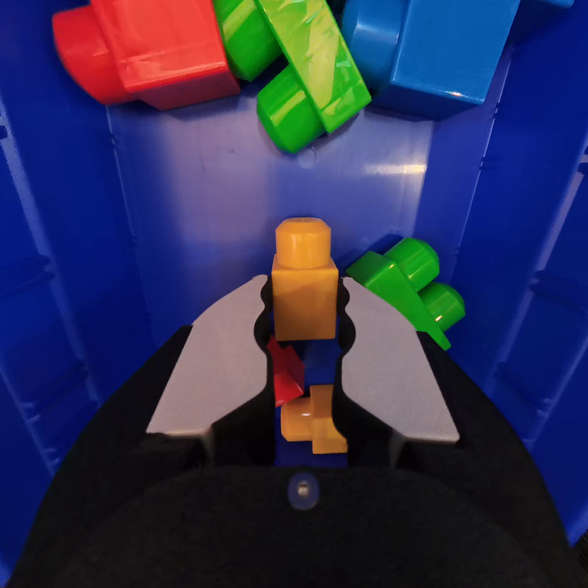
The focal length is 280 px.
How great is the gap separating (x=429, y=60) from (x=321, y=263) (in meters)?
0.08

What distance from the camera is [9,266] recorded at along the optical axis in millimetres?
95

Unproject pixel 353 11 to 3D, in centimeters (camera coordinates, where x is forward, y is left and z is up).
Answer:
(9.9, -2.1, 9.9)

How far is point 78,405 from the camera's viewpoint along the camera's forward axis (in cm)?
12.4

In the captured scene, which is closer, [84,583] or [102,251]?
[84,583]

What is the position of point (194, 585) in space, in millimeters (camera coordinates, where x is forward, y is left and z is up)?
(39, 14, -41)

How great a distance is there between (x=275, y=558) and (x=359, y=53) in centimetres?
14.5

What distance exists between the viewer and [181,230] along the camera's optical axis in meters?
0.15

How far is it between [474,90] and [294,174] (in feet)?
0.26

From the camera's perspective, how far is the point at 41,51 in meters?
0.10

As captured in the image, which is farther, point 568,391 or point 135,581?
point 568,391

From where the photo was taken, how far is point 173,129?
0.441 feet

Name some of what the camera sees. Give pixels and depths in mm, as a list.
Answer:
- blue bin (49,220): 107 mm
- small red block (285,373): 154 mm
- yellow one-stud block (303,293): 123 mm
- green two-stud block (408,284): 132 mm

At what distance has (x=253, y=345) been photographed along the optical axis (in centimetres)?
8.6

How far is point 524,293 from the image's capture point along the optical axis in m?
0.12

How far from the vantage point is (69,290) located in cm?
11.7

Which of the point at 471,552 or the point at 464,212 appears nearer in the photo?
the point at 471,552

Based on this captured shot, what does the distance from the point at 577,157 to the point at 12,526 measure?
0.24 meters
